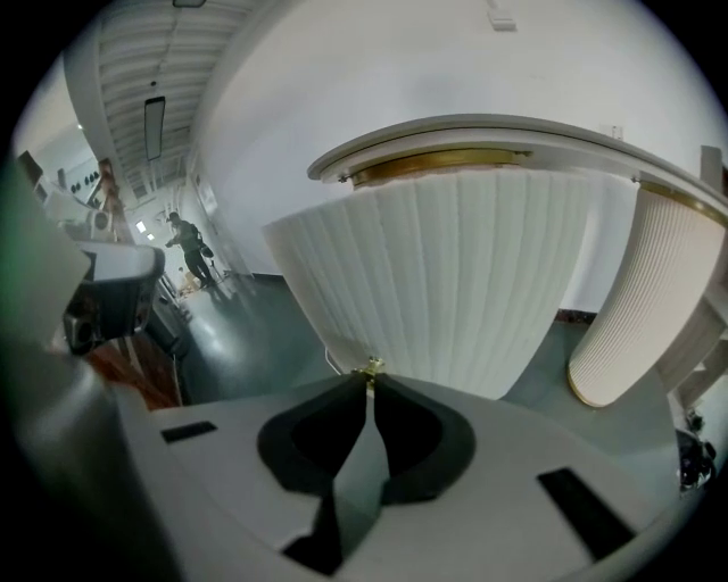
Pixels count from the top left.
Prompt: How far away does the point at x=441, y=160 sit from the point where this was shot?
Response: 190 mm

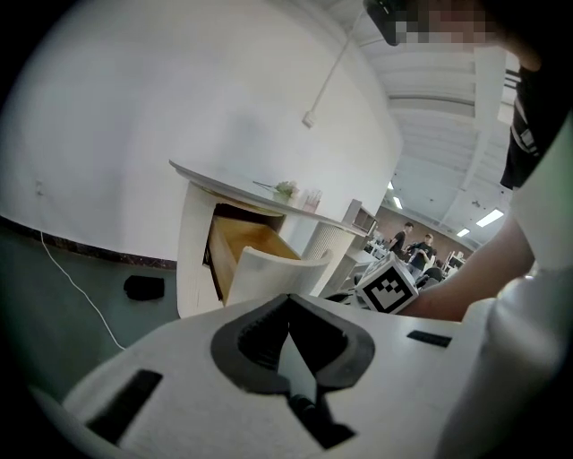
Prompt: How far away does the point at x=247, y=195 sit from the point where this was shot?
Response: 261 mm

